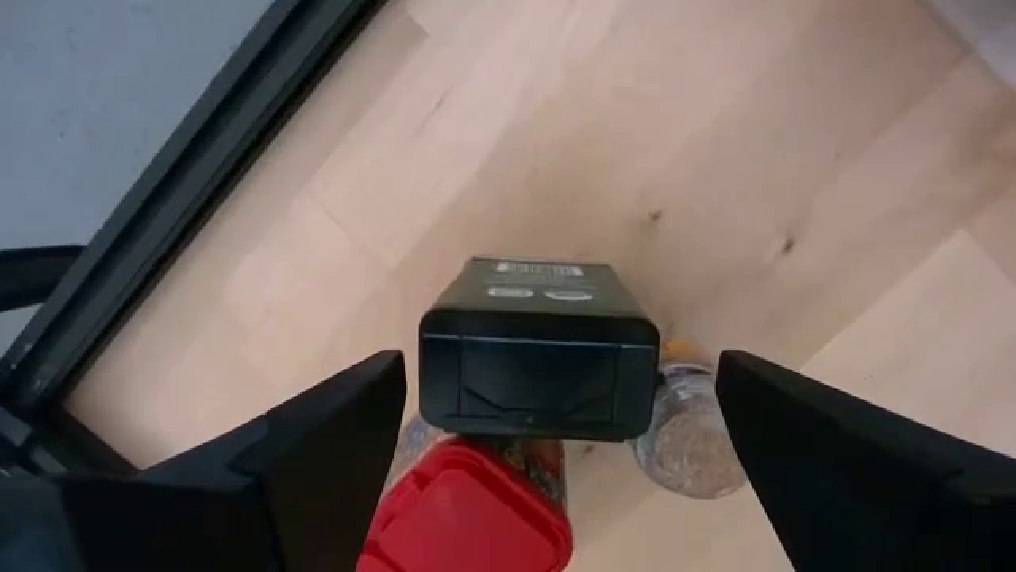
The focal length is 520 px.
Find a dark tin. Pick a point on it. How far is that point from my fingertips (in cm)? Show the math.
Where the fingertips would meet: at (559, 381), depth ≈ 11.0 cm
Dark tin: at (538, 369), depth ≈ 11.7 cm
Forward = object depth - fingertip depth = 11.7 - 11.0 = 0.7 cm
Right of the fingertips ≈ -0.4 cm
Down from the fingertips ≈ -0.1 cm
Straight-line distance = √(forward² + right² + down²) = √(0.7² + (-0.4)² + (-0.1)²) = 0.8 cm
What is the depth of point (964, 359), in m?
0.194
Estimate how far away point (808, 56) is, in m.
0.175
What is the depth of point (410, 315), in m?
0.201
